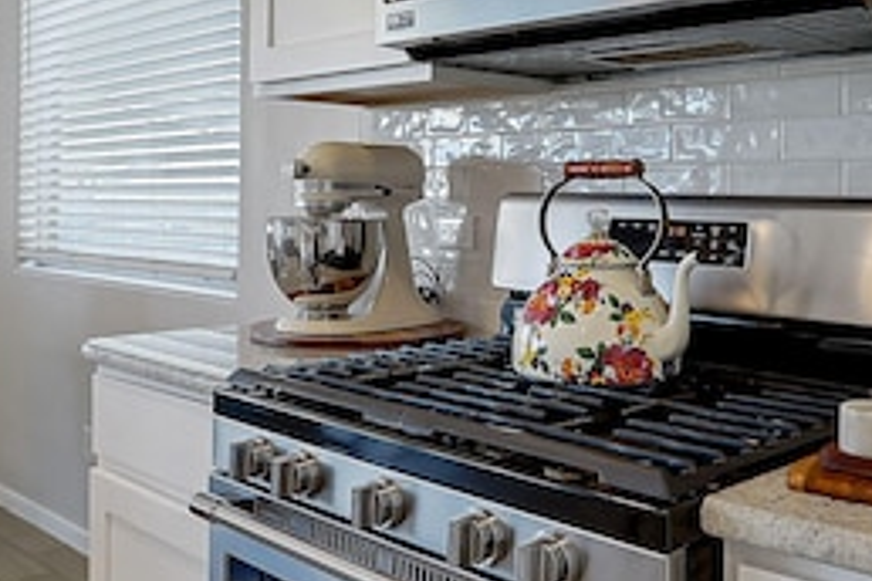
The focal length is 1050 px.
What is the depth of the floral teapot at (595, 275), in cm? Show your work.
Endpoints: (604, 159), (604, 388)
True span ≈ 30.3 cm
Apparent span = 388 - 159 = 229 px
Depth = focal length * true span / apparent span = 1050 * 30.3 / 229 = 138.9 cm
